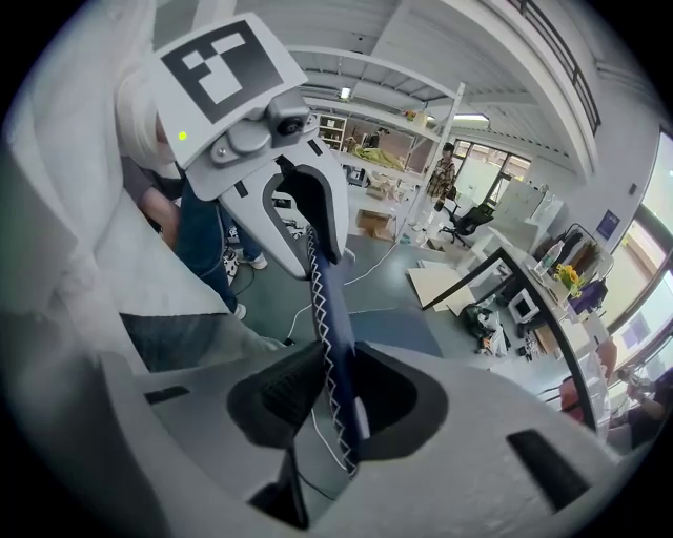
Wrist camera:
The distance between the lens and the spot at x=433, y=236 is 2.89 m.
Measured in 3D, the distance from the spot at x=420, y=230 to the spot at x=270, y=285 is 2.92 m.
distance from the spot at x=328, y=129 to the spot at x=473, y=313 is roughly 6.37 m
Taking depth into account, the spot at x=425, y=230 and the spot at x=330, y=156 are 3.43 m apart.
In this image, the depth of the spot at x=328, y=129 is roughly 4.55 m.
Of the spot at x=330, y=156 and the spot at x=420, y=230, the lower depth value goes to the spot at x=330, y=156.
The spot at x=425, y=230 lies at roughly 2.98 m from the camera.
